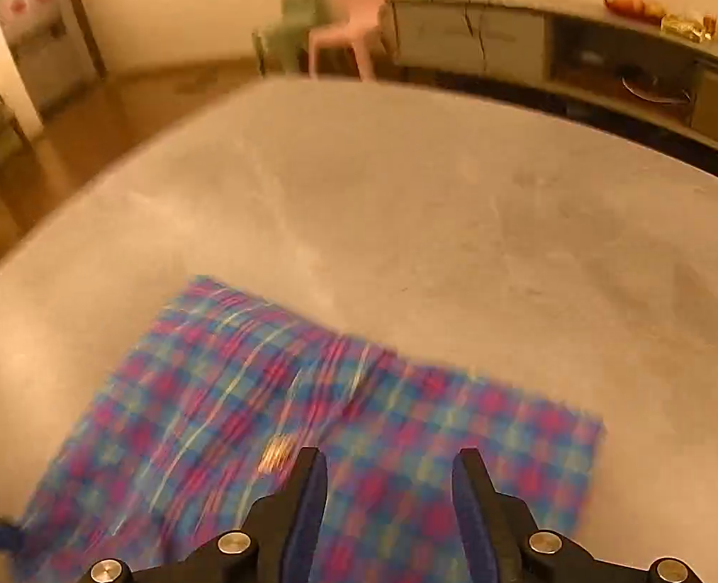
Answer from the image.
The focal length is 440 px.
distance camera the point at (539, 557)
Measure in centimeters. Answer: 6.1 centimeters
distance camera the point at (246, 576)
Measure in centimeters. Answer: 6.0 centimeters
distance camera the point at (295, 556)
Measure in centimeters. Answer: 7.0 centimeters
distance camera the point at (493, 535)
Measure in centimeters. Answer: 7.3 centimeters
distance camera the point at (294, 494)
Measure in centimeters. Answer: 8.7 centimeters
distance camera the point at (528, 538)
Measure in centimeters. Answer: 6.8 centimeters
